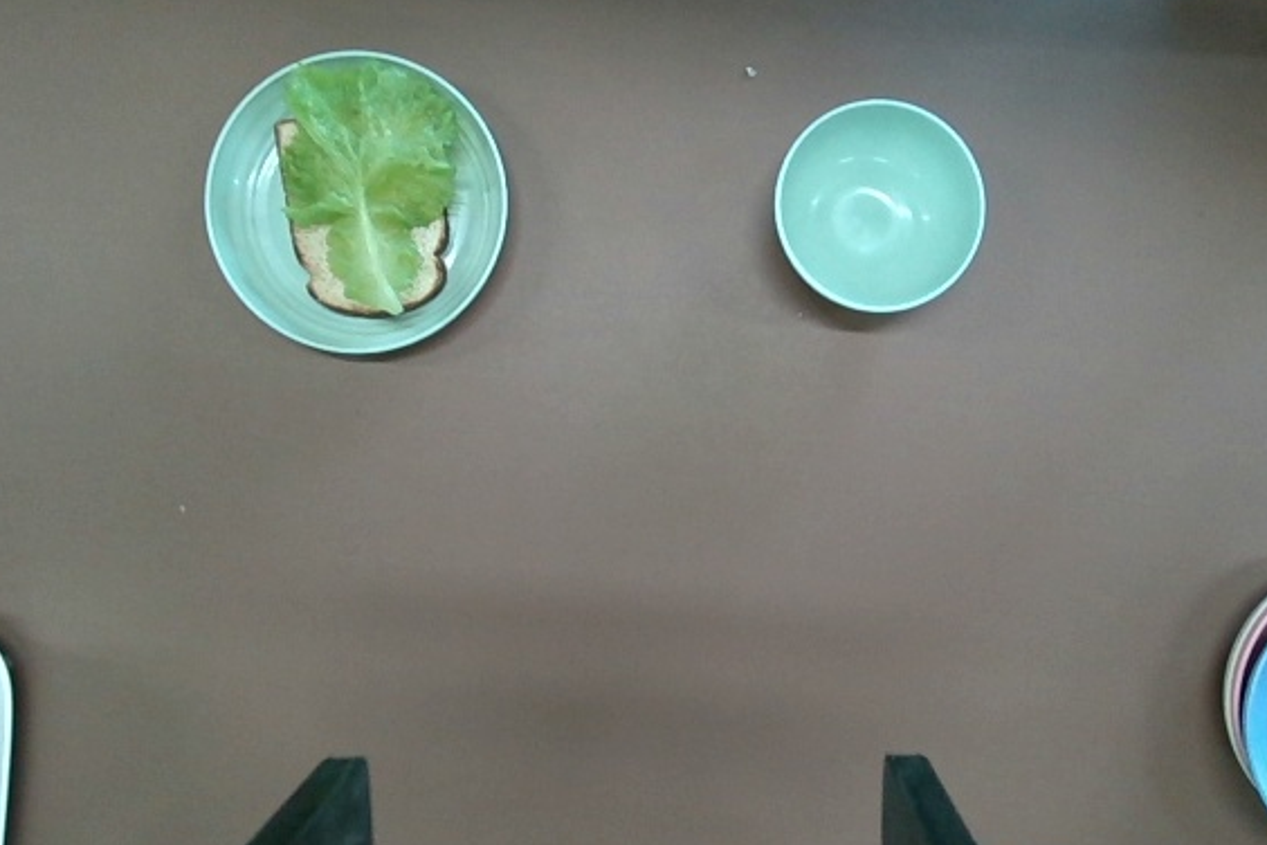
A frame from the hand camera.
Teleop here, how wide is the green bowl near (879,187) so I can set the jaws?
134 mm
